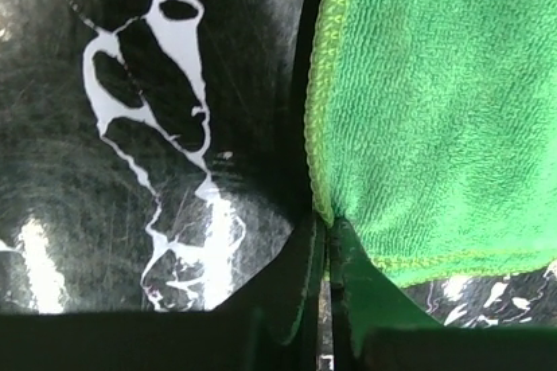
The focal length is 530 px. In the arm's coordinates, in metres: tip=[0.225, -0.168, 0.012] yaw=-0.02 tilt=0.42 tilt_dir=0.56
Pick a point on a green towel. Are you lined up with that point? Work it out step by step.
Green towel: at (538, 71)
Where the gripper would land: (326, 227)
Offset right in the image ≈ 0.057 m
Offset up in the image ≈ 0.042 m
Image right, in the arm's axes = (cos(yaw), sin(yaw)) = (cos(-0.02), sin(-0.02)) = (1.000, -0.020)
Image up, in the arm's axes = (-sin(yaw), cos(yaw)) = (0.020, 1.000)
Move = offset right × image right + offset up × image up = 0.057 × (1.000, -0.020) + 0.042 × (0.020, 1.000) = (0.058, 0.041) m
Target = tip + move = (0.225, -0.168) + (0.058, 0.041) = (0.283, -0.127) m
Length of the move = √(0.058² + 0.041²) = 0.071 m
Lined up (within 0.02 m)? 0.071 ≥ 0.02, so no
